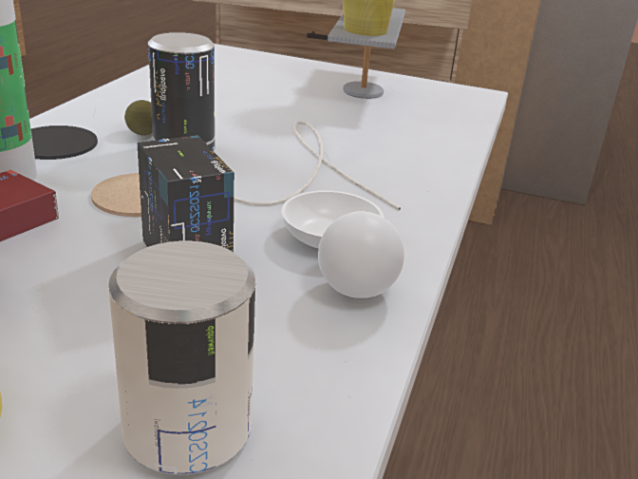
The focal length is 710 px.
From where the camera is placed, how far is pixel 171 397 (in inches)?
14.06

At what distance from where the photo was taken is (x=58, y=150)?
74.8cm

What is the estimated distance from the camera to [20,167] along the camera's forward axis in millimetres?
669

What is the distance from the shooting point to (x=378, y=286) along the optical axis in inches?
20.61

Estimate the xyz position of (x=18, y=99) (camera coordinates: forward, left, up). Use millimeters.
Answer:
(646, 272, 127)

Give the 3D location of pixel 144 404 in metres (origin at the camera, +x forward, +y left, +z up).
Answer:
(0.364, 0.089, -0.084)

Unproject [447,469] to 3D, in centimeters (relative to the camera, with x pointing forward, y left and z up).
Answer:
(126.1, -23.1, -41.3)

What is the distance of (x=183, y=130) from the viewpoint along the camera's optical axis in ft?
2.406

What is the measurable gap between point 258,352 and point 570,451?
1.030 metres

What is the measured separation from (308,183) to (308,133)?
0.151 m

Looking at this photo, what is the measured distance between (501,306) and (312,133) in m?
1.031

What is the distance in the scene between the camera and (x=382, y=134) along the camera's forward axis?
0.870 meters

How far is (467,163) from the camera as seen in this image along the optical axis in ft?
2.647

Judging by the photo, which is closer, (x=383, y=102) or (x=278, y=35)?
(x=383, y=102)

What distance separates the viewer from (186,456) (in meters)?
0.378

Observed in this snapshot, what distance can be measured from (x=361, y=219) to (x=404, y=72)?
1.171 m

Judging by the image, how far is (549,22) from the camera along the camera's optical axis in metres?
2.062

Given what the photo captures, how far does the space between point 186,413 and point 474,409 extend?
1135 millimetres

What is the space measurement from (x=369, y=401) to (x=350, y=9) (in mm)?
577
